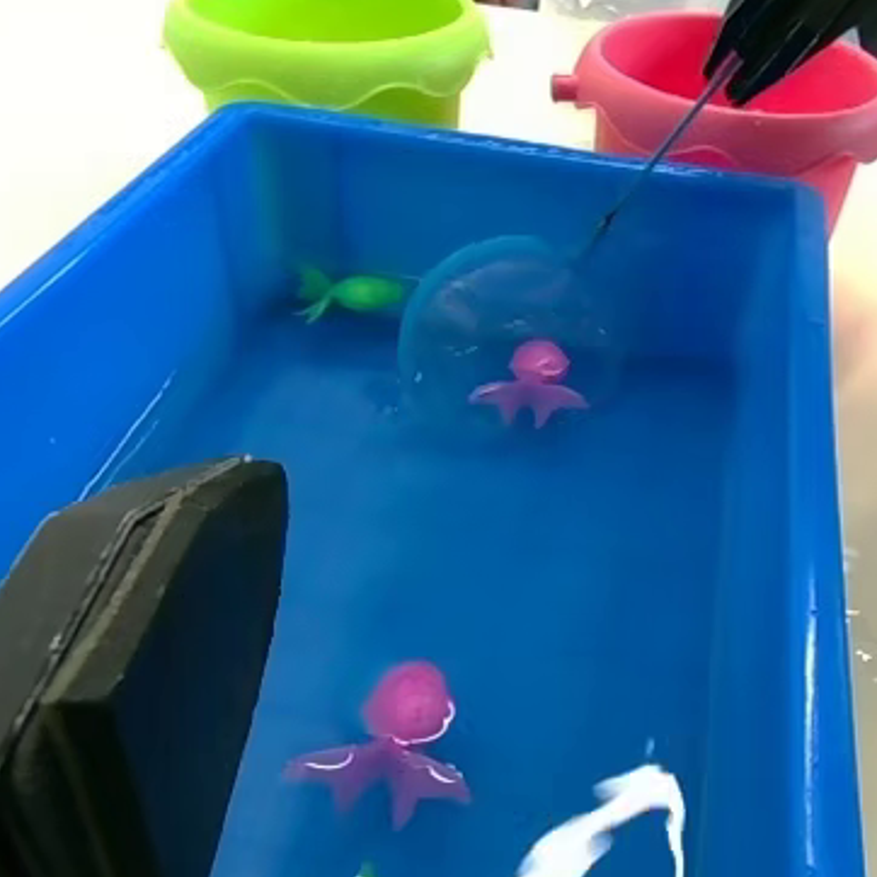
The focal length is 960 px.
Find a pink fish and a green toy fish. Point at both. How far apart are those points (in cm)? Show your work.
Pink fish: pixel (539, 364), depth ≈ 29.0 cm
Green toy fish: pixel (362, 291), depth ≈ 31.8 cm
Difference in the image plane ≈ 6.7 cm
Depth difference = 31.8 - 29.0 = 2.8 cm
Straight-line distance = sqrt(difference in the image plane^2 + depth difference^2) = sqrt(6.7^2 + 2.8^2) = 7.3 cm
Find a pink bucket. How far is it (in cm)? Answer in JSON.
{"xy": [824, 122], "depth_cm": 29.4}
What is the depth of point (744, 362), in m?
0.295
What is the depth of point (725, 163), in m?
0.295
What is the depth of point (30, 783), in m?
0.055
